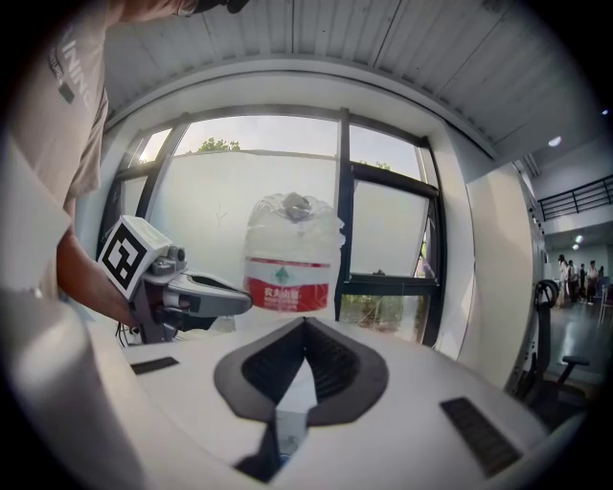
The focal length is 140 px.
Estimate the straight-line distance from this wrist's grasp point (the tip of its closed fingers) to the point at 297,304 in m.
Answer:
0.17

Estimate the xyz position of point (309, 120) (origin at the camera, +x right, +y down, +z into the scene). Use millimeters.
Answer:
(16, -1129, 1061)

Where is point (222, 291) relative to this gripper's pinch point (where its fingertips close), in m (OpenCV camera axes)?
(-0.097, 0.003, 0.051)

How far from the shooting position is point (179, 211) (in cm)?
93.1

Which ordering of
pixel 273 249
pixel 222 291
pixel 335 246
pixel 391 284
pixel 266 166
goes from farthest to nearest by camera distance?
pixel 266 166 → pixel 391 284 → pixel 335 246 → pixel 273 249 → pixel 222 291

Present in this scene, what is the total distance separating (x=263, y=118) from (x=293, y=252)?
1.47m

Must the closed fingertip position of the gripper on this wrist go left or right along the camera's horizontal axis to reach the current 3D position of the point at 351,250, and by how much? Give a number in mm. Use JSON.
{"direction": "right", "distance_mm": 319}

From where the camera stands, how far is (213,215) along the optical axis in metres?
0.94

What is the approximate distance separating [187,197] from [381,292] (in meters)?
1.64

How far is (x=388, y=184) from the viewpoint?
1.00 metres

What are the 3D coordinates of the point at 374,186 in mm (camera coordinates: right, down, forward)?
(519, -468, 1036)

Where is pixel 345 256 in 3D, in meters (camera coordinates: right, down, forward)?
(0.230, 0.065, 0.877)

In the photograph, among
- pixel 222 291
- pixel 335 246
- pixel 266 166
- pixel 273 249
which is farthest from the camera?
pixel 266 166

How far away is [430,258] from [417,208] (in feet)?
1.47

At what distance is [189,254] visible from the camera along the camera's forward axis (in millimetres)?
904

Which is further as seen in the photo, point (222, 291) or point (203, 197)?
point (203, 197)

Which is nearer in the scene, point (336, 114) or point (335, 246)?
point (335, 246)

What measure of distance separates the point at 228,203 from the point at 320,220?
0.92 meters

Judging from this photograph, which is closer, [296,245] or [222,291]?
[222,291]

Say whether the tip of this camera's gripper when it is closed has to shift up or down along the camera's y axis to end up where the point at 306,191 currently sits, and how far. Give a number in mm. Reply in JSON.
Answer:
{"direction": "up", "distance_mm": 431}

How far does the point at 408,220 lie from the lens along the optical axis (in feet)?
3.44

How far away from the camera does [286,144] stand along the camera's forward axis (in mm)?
1020

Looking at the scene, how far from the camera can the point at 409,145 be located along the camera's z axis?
1.17 meters

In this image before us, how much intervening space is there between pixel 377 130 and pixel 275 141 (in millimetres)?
982

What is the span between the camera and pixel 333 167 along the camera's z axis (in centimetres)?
101.1

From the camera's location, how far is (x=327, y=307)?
0.30 meters

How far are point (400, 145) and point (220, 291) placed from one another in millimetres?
1810
